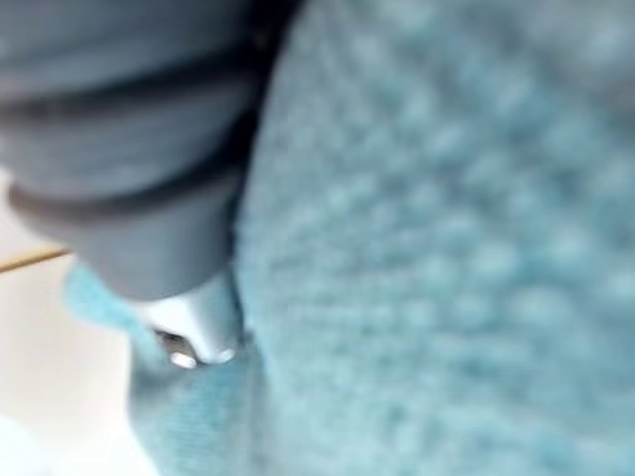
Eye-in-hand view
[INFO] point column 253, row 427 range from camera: 3 in.
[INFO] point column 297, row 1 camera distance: 2 in.
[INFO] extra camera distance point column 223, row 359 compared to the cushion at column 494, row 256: 2 in.
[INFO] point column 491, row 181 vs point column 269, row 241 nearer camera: Point column 491, row 181.
